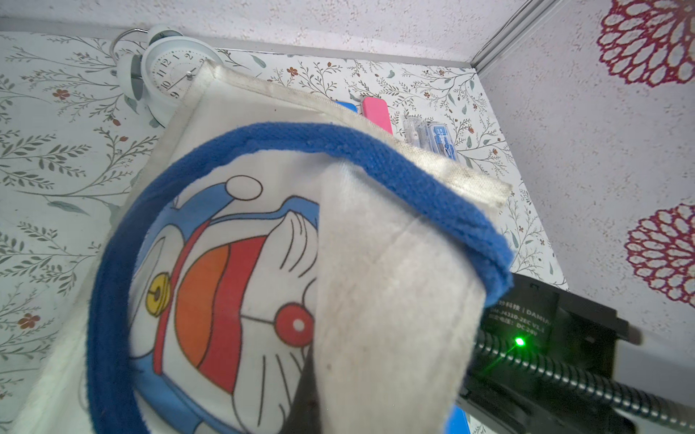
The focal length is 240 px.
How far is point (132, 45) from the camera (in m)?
0.35
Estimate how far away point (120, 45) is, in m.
0.34
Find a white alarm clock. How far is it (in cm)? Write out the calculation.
Position in the image: (155, 76)
Edge pixels: (128, 96), (182, 35)
Size in the image = √((182 − 128)² + (96 − 35)²) = 81 px
True size ≈ 10.0 cm
Distance from the camera = focal length × true size ÷ size in the image = 240 × 10.0 ÷ 81 = 29.6 cm
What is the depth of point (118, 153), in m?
0.30
